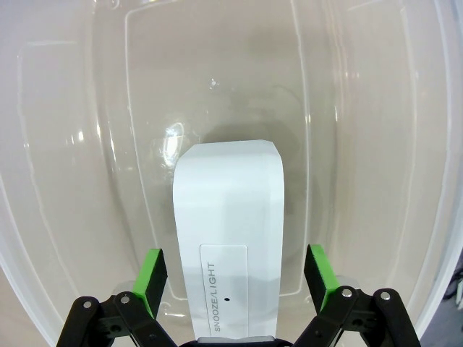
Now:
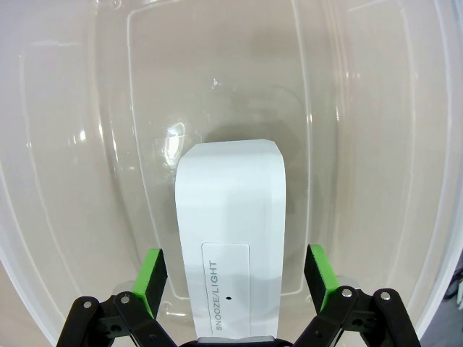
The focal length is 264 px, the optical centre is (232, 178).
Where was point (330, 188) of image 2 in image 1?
[330, 188]
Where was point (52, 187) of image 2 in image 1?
[50, 188]
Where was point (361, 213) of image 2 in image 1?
[360, 213]
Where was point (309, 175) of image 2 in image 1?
[309, 175]
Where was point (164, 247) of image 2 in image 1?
[164, 247]
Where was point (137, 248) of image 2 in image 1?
[135, 249]
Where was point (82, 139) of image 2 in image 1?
[80, 139]
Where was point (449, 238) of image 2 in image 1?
[449, 239]
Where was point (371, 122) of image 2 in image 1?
[370, 122]
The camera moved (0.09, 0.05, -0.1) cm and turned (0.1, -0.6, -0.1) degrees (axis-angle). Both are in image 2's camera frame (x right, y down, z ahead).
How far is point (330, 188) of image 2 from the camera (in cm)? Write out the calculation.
Same point in image 1: (330, 188)
Lens distortion: too large to triangulate
Estimated depth ≈ 17.7 cm
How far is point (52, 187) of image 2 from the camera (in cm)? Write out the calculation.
Same point in image 1: (50, 188)
Lens distortion: too large to triangulate
Estimated depth ≈ 18.8 cm
